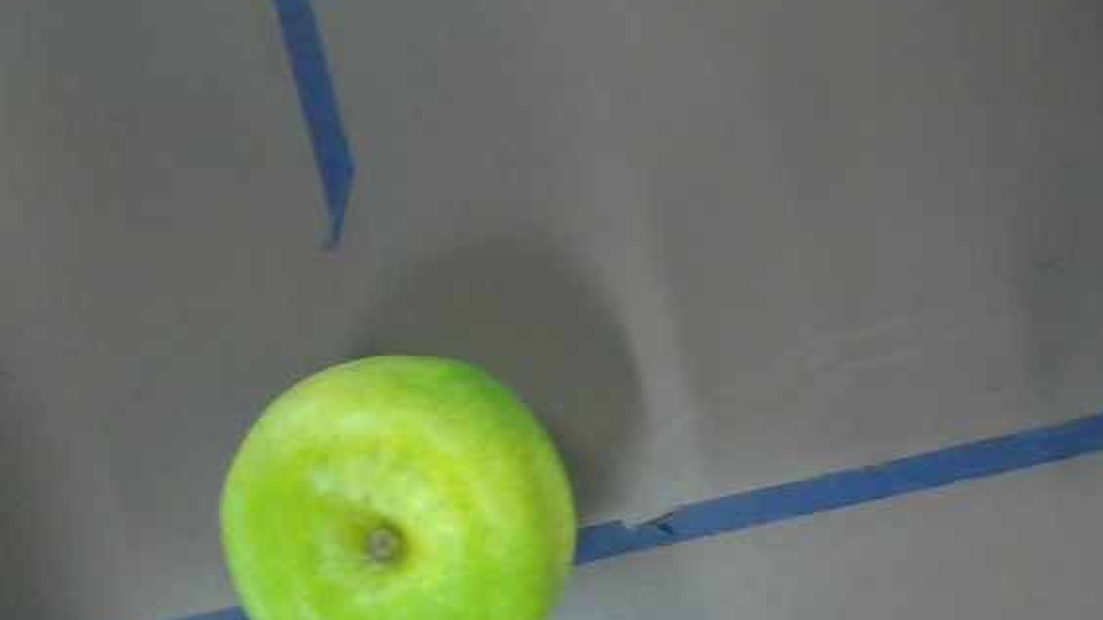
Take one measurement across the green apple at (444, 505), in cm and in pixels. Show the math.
Real size ≈ 8.0 cm
Endpoints: (238, 585), (561, 461)
Size in the image = √((561 − 238)² + (585 − 461)²) = 346 px
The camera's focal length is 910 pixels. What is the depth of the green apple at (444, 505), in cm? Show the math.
Depth = focal length × real size / size in the image = 910 × 8.0 / 346 = 21.0 cm
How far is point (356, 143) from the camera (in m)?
0.252
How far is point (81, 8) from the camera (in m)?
0.254
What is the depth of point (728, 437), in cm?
25.2
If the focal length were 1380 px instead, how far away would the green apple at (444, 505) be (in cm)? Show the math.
Depth = focal length × real size / size in the image = 1380 × 8.0 / 346 = 31.9 cm
